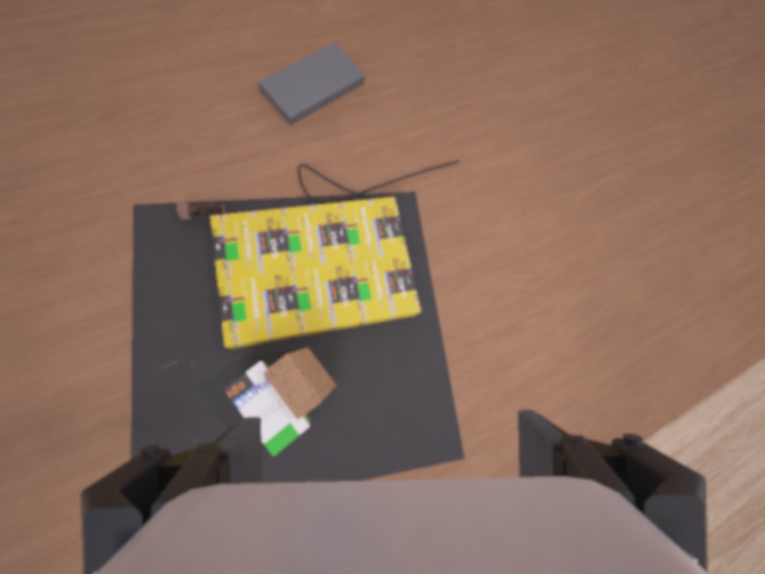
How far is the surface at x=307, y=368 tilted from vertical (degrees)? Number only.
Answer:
16
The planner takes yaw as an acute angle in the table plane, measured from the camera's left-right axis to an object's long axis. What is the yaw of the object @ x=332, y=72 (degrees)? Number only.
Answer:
41
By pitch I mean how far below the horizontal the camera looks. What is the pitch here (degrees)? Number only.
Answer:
72
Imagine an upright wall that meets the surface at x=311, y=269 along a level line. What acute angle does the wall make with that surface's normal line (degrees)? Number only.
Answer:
0
